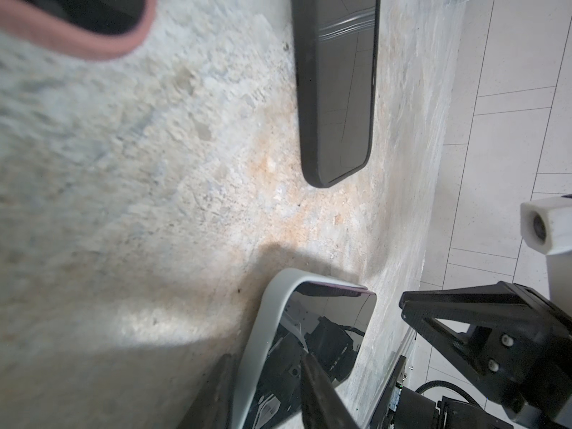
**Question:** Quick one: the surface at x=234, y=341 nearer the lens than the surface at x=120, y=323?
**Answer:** no

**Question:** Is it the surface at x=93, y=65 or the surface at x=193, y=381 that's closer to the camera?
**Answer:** surface at x=93, y=65

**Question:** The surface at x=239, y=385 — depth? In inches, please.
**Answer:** 3.6

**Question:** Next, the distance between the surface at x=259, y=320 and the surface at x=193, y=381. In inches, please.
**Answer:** 1.2

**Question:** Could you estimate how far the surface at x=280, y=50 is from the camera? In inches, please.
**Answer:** 3.9

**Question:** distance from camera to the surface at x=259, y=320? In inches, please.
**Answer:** 3.8

